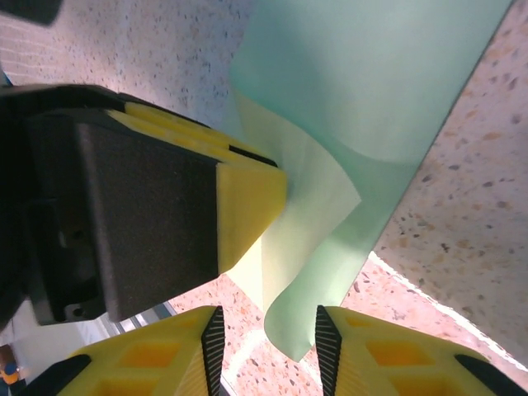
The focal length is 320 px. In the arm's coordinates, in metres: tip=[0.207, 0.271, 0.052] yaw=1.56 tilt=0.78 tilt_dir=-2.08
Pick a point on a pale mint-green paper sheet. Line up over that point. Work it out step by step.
Pale mint-green paper sheet: at (347, 86)
Going straight down, the gripper lands at: (344, 278)
Offset right in the image: about 0.001 m
Offset up in the image: about 0.073 m
Image right, in the arm's axes = (cos(yaw), sin(yaw)) = (cos(1.56), sin(1.56)) = (0.011, 1.000)
Image up, in the arm's axes = (-sin(yaw), cos(yaw)) = (-1.000, 0.011)
Move = offset right * image right + offset up * image up = 0.001 * (0.011, 1.000) + 0.073 * (-1.000, 0.011) = (-0.073, 0.002) m
Goal = tip + move = (0.207, 0.271) + (-0.073, 0.002) = (0.134, 0.273) m
Length of the move = sqrt((-0.073)^2 + 0.002^2) = 0.073 m
Lined up already (within 0.02 m)? 0.073 >= 0.02, so no
